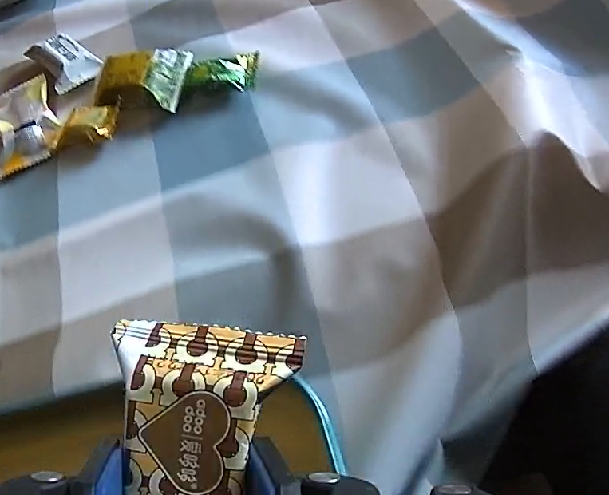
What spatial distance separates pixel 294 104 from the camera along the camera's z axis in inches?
13.35

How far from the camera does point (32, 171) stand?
34.7 cm

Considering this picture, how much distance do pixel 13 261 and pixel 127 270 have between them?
76 millimetres

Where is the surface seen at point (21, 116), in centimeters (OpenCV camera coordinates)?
(-18.3, -9.1, 35.6)

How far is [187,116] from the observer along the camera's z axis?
34.9cm

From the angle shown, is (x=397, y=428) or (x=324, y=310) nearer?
(x=397, y=428)

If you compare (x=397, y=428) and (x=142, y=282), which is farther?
(x=142, y=282)

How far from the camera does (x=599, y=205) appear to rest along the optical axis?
0.277m

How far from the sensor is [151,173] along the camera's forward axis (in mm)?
328

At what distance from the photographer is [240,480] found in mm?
122

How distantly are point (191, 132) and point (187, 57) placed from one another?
6.2 centimetres

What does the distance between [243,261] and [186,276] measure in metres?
0.029

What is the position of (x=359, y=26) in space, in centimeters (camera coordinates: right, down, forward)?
(4.0, -14.5, 37.3)

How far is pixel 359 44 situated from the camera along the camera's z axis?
363 mm

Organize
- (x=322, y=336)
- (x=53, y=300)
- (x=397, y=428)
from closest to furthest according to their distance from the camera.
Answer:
1. (x=397, y=428)
2. (x=322, y=336)
3. (x=53, y=300)

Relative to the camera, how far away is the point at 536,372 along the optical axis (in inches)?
9.38

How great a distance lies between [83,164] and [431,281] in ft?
0.708

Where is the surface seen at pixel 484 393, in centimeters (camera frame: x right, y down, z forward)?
(7.9, 6.0, 24.3)

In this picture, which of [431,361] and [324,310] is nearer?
[431,361]

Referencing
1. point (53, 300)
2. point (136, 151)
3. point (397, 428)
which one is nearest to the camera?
point (397, 428)

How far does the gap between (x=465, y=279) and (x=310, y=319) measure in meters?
0.072

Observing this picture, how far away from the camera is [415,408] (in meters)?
0.236

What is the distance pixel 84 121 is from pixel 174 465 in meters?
0.271
